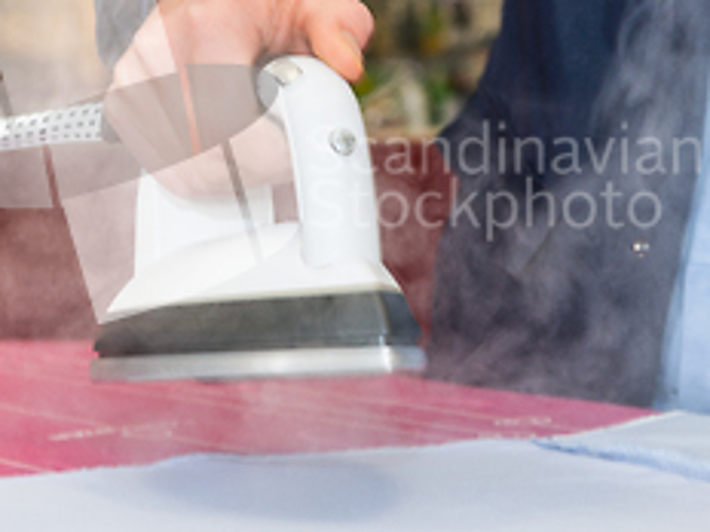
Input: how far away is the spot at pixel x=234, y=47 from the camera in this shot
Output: That's 1266 millimetres.
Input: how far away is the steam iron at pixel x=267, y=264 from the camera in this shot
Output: That's 1197 millimetres.
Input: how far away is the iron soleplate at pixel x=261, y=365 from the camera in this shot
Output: That's 1154 millimetres.
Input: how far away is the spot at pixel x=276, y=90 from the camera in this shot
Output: That's 1215 millimetres.
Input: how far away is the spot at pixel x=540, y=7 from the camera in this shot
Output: That's 1655 millimetres.
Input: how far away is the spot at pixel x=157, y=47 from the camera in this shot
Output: That's 1294 millimetres.
